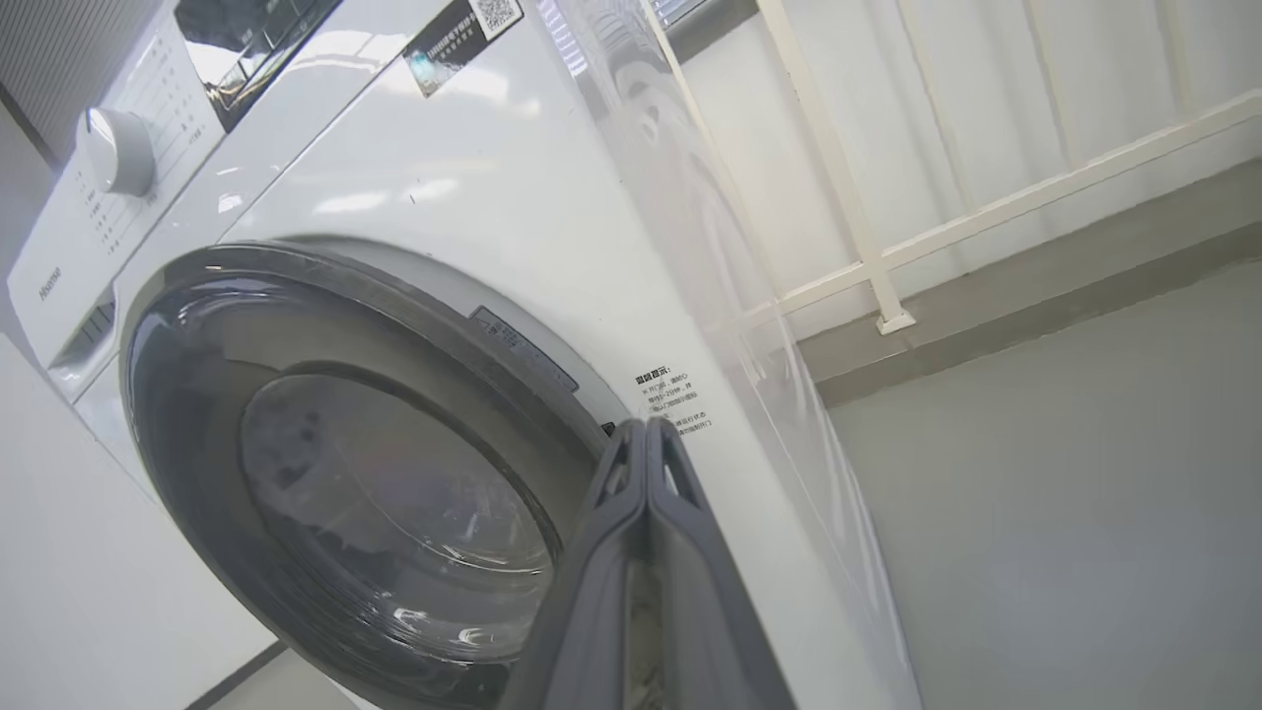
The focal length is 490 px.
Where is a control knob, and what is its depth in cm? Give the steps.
Position in the image: (112, 151)
Opposite edges: (118, 110), (122, 192)
Apparent size = sqrt((122 - 118)**2 + (192 - 110)**2) = 82 px
True size ~ 4.9 cm
Depth = focal length * true size / apparent size = 490 * 4.9 / 82 = 29.3 cm
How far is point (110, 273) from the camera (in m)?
0.33
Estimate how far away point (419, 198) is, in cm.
24.6
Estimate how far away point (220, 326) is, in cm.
29.5
